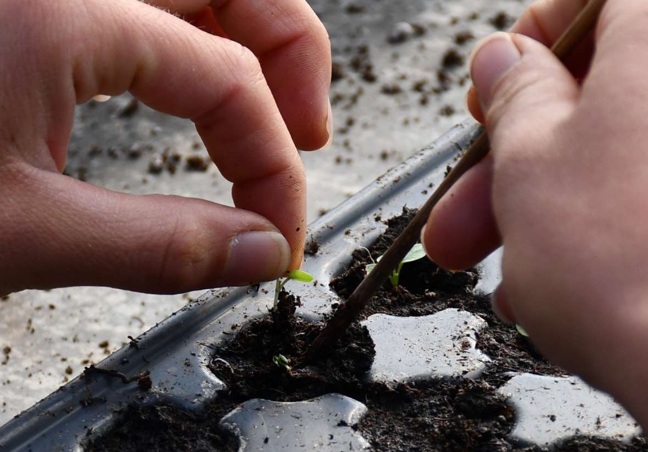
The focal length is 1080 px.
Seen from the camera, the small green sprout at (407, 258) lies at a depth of 0.299 m.
